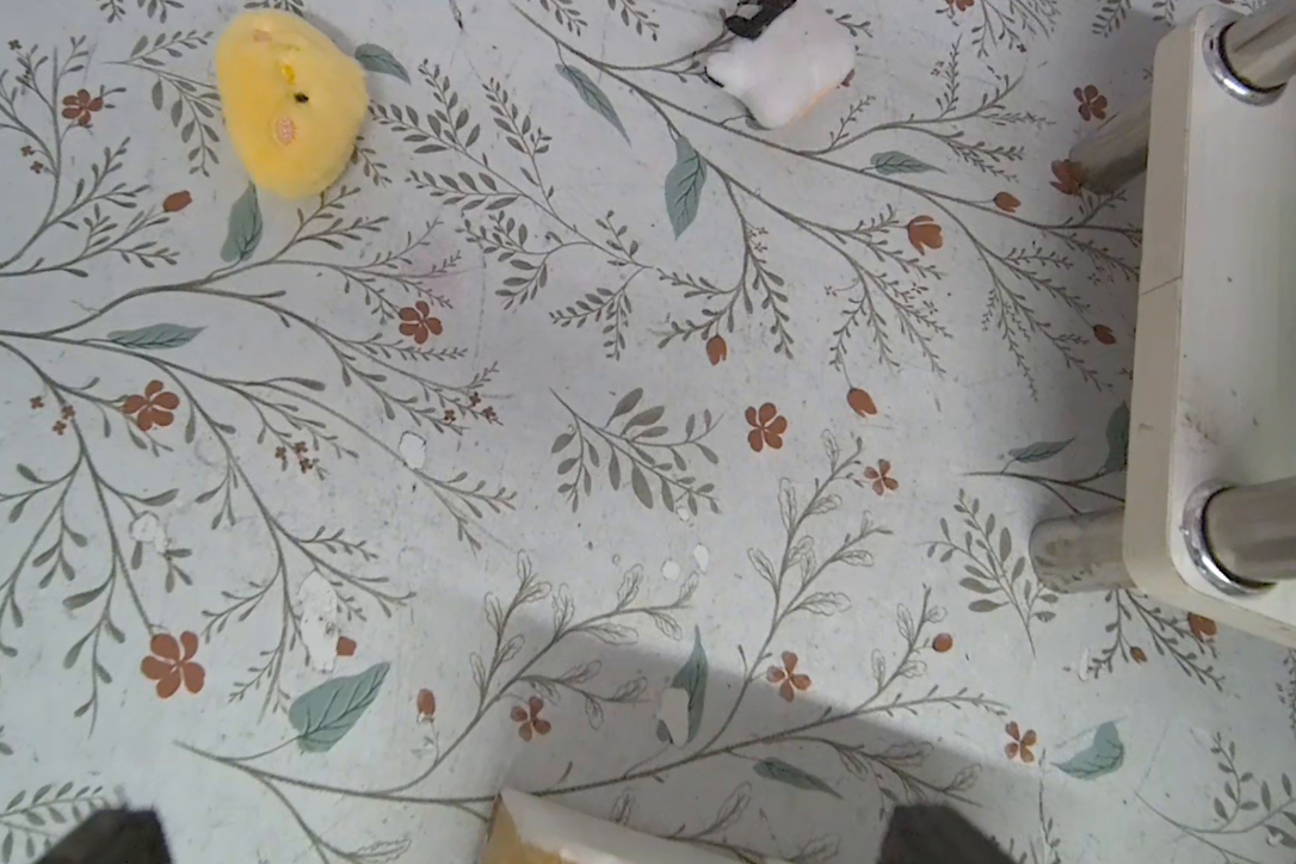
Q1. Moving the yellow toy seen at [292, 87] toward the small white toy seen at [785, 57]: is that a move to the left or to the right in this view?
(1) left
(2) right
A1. 2

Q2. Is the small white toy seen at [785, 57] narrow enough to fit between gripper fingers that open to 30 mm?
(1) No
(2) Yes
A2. 1

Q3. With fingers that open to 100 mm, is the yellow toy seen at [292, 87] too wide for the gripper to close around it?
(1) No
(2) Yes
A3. 1

